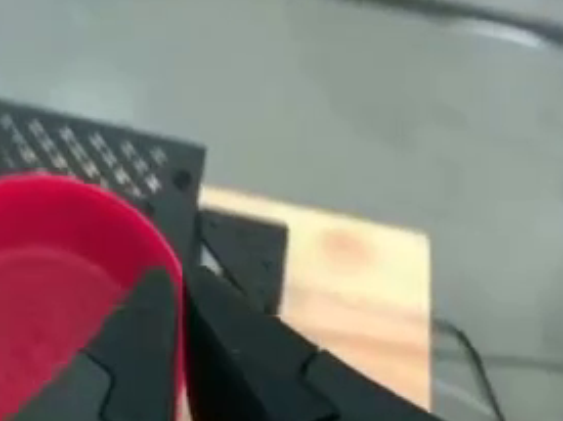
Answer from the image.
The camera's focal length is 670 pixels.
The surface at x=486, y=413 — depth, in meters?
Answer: Roughly 1.454 meters.
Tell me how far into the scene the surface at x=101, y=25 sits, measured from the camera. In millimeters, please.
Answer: The surface at x=101, y=25 sits about 1536 millimeters away.
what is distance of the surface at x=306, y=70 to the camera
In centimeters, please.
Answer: Maybe 165.7 centimeters.
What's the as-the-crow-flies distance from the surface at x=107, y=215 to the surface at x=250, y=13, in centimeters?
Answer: I'd say 150.4 centimeters.
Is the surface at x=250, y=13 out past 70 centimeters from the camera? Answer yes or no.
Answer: yes
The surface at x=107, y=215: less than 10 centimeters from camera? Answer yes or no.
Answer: no
